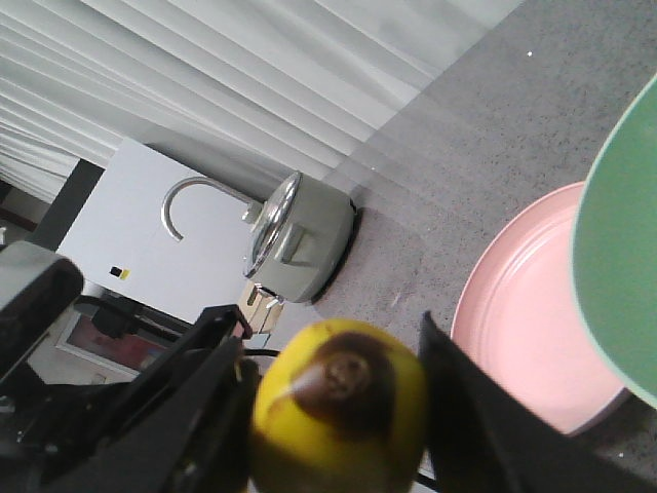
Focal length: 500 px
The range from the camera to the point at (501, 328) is 424 millimetres.
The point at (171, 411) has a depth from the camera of 80 millimetres.
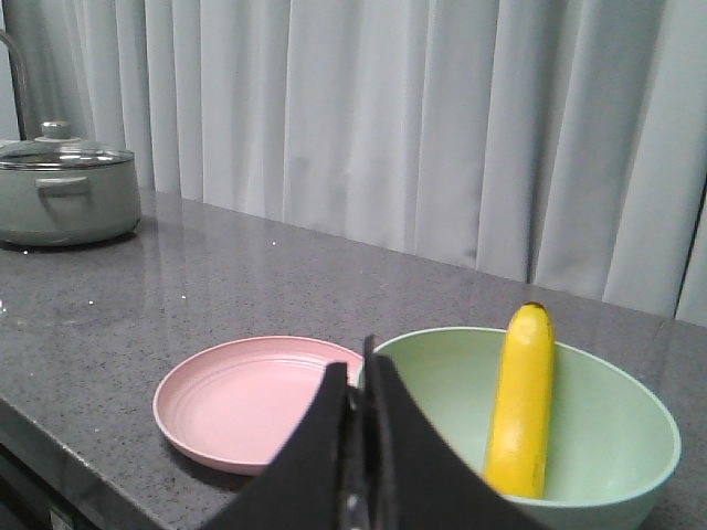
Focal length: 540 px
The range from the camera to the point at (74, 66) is 1604 millimetres.
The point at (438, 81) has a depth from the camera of 855 millimetres.
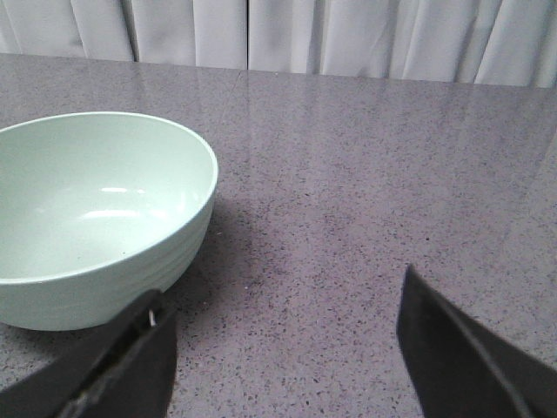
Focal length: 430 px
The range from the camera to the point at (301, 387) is 285 millimetres.
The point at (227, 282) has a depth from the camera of 356 millimetres.
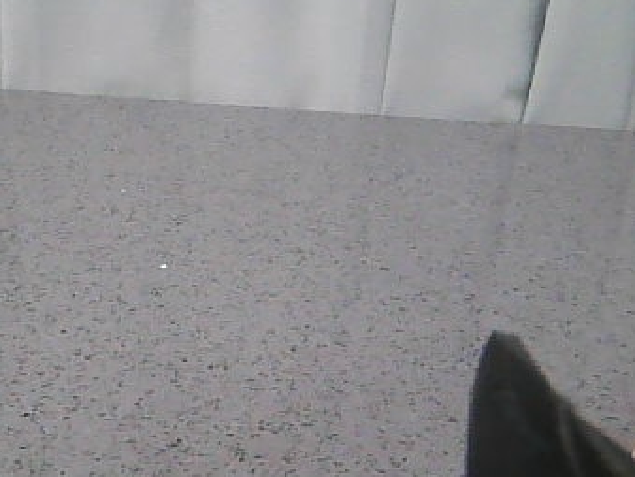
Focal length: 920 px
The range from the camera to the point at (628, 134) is 778 millimetres.
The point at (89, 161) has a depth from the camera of 651 millimetres.
